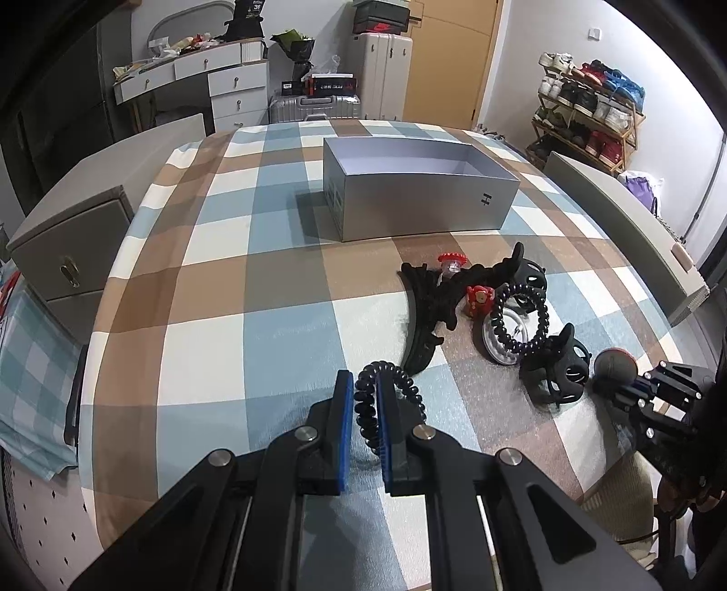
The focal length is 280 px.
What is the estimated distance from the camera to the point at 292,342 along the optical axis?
6.83 inches

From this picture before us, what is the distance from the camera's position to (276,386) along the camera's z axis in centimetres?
15.4

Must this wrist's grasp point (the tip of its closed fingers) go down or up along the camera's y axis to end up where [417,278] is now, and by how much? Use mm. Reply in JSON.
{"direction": "up", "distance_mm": 58}

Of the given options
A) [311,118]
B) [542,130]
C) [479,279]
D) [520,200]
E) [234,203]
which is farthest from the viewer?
[542,130]

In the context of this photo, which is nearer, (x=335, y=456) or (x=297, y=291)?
(x=335, y=456)

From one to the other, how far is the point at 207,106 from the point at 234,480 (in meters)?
2.105

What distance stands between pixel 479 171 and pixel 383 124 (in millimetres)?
317

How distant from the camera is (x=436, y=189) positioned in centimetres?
21.5

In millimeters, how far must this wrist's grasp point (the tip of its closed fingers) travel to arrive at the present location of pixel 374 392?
11

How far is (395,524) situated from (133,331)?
0.222 m

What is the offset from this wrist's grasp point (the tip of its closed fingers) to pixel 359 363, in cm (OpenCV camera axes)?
(-0.3, -0.3, 3.8)

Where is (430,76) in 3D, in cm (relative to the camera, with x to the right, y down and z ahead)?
(52.5, -185.8, 159.6)

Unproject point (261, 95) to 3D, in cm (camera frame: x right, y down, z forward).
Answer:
(-58.6, -122.6, 116.2)

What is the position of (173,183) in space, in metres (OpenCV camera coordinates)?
(-0.272, -0.182, 0.302)

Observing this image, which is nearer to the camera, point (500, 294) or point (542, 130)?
point (500, 294)

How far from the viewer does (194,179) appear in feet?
1.009

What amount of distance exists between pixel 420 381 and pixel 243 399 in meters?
0.106

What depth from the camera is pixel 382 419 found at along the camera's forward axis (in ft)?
0.280

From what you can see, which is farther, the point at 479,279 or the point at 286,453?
the point at 479,279

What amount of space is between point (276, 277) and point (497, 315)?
6.38 inches

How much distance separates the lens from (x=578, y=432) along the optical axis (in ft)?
0.468

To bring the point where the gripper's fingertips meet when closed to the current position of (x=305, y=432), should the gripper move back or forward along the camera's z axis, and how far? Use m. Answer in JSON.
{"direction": "back", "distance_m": 0.052}

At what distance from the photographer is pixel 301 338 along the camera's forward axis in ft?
0.577

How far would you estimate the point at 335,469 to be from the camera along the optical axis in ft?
0.222

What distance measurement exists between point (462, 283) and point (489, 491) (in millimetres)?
151

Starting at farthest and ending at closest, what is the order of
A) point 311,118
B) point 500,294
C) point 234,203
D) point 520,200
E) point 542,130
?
point 542,130
point 311,118
point 520,200
point 234,203
point 500,294

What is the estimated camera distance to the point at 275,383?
0.509 feet
